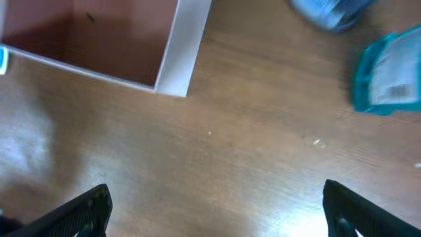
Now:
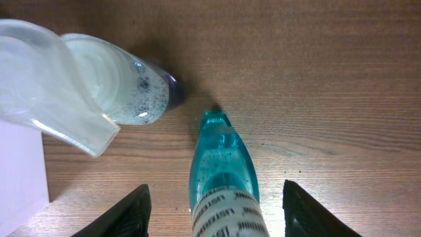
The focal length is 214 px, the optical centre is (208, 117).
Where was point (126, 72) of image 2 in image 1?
out of view
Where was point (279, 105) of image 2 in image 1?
out of view
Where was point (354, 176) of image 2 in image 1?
out of view
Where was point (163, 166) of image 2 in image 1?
[306, 89]
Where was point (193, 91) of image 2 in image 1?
[362, 22]
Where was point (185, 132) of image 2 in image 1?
[340, 61]
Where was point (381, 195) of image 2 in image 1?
out of view
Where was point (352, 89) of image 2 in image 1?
out of view
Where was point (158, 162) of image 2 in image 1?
[302, 84]
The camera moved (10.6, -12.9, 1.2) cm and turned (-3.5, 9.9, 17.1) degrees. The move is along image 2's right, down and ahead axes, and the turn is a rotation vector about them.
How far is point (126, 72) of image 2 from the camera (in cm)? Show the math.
Same point in image 1: out of view, so can't triangulate
Depth by eye ≈ 11.5 cm
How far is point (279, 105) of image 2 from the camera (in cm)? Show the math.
Same point in image 1: out of view, so can't triangulate
Depth by eye ≈ 24.0 cm
